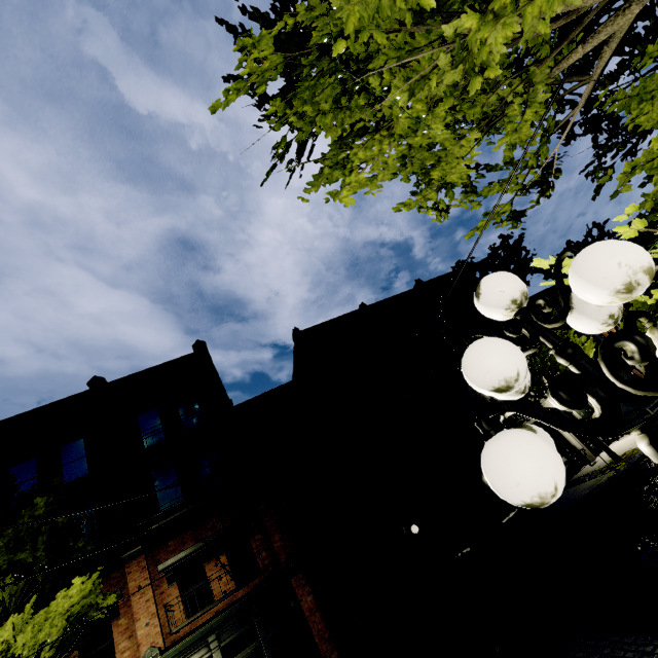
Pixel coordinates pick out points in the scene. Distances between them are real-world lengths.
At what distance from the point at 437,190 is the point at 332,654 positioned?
14683 mm

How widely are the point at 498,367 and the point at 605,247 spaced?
57cm

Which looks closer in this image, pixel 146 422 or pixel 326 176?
pixel 326 176

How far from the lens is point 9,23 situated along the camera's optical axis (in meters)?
77.4

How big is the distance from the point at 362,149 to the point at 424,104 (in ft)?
2.40

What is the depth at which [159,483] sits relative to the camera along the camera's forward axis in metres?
14.4

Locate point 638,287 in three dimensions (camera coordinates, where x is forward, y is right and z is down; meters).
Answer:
(1.16, 1.09, -0.15)

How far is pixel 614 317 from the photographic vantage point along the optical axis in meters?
1.59

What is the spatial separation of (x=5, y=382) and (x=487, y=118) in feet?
348

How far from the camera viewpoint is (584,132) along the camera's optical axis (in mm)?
12367

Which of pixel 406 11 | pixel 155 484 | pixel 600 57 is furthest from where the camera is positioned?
pixel 155 484

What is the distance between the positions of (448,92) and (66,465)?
61.9ft

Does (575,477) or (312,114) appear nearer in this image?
(312,114)

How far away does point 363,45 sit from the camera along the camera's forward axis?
7.99 ft

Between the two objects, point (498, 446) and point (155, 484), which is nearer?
point (498, 446)

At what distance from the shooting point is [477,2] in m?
2.28

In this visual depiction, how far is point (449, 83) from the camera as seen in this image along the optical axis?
2.89 m

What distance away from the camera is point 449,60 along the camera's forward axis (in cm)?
208

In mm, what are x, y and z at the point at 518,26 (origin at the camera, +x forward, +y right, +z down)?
(1942, 1120, -1788)

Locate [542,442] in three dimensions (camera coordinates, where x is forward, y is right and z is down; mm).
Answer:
(1079, 700, 373)

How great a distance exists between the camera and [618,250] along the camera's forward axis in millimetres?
1168

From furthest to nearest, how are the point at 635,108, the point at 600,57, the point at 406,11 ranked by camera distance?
the point at 635,108, the point at 600,57, the point at 406,11

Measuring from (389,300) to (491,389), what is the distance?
22.0 meters
